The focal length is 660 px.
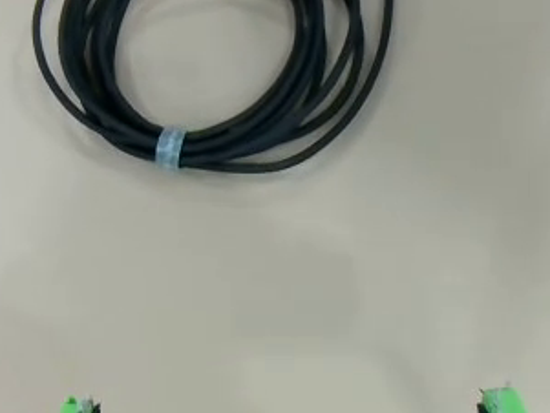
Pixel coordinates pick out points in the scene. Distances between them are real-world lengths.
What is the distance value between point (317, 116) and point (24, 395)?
0.190m

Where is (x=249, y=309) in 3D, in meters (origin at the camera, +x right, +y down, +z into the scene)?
(-0.011, 0.045, 0.290)

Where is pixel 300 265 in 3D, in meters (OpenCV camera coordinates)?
(0.011, 0.026, 0.292)

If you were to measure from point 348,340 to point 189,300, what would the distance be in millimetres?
73

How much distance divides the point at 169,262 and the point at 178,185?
35 millimetres

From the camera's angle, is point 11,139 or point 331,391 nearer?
point 331,391

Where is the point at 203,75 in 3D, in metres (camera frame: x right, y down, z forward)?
(-0.034, -0.062, 0.309)

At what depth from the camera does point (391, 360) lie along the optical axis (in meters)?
0.282

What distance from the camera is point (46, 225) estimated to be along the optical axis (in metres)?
0.302

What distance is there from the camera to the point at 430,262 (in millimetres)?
288

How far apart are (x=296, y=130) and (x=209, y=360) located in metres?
0.110

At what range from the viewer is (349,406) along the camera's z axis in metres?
0.280

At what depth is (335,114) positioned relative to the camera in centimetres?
30.1

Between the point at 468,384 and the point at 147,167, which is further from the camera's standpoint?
the point at 147,167

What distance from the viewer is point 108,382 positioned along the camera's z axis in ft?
0.946

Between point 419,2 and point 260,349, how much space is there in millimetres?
182

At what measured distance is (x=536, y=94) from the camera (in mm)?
298

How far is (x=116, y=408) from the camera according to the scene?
286 mm

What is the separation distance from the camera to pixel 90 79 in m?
0.306

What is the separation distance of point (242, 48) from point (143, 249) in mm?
105
